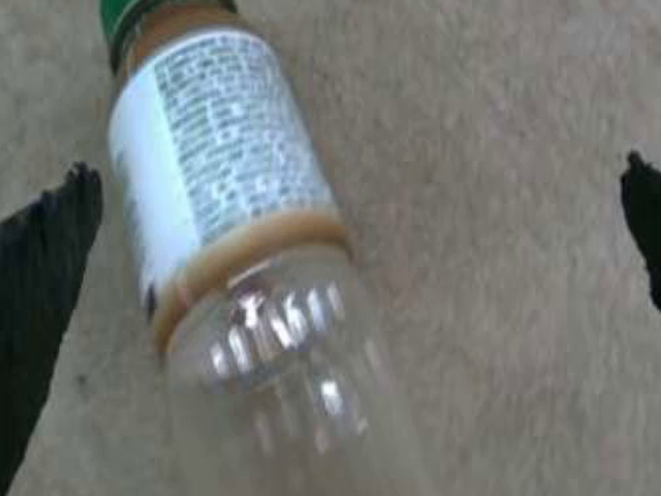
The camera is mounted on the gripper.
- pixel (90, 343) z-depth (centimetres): 18.0
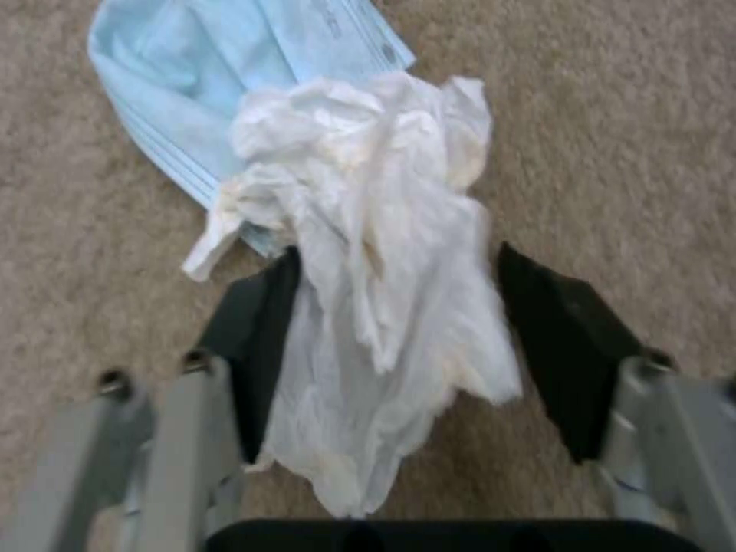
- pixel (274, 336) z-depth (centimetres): 10.1
